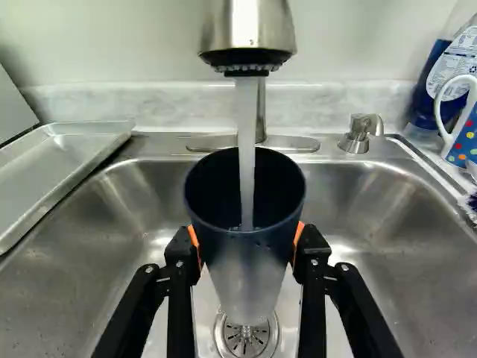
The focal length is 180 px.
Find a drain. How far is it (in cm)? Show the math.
Position in the image: (237, 341)
Edge pixels: (214, 335), (279, 335)
Span in the image = 279 - 214 = 65 px
Physical span ≈ 11.0 cm
Distance from the camera = focal length × physical span / span in the image = 180 × 11.0 / 65 = 30.5 cm
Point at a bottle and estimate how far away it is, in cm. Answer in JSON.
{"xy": [444, 65], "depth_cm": 27.5}
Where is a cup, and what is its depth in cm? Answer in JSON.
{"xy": [246, 261], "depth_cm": 9.6}
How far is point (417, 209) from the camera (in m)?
0.27
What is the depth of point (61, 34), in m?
0.33
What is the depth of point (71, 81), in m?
0.39
